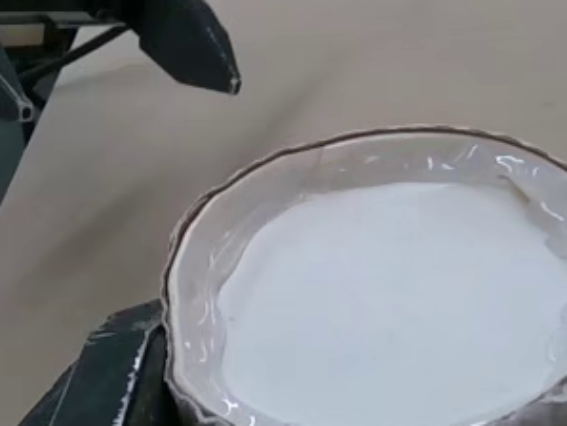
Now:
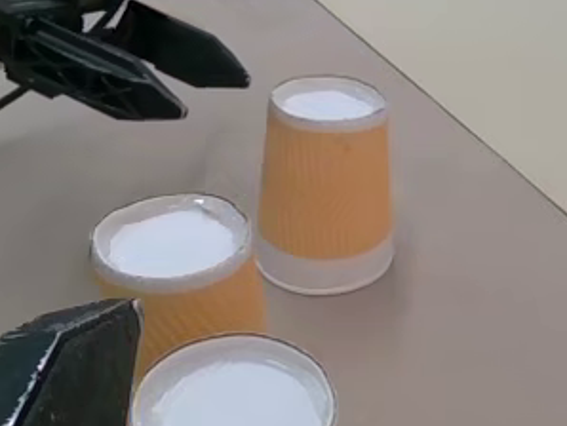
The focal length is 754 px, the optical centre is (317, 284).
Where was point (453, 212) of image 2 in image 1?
out of view
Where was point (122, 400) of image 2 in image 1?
on the gripper
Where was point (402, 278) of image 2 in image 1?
out of view
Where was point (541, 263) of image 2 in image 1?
out of view
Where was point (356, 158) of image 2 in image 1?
out of view
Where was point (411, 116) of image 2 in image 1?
out of view
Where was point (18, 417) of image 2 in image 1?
on the gripper
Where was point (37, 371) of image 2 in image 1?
on the gripper
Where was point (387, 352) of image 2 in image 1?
out of view
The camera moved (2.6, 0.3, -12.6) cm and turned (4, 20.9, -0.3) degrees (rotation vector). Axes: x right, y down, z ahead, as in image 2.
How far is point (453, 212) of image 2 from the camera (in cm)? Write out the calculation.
In image 1: out of view, so can't triangulate
Depth ≈ 43.7 cm
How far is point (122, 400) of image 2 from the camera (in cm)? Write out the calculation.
In image 1: it moves with the camera, so can't triangulate
Depth ≈ 9.3 cm
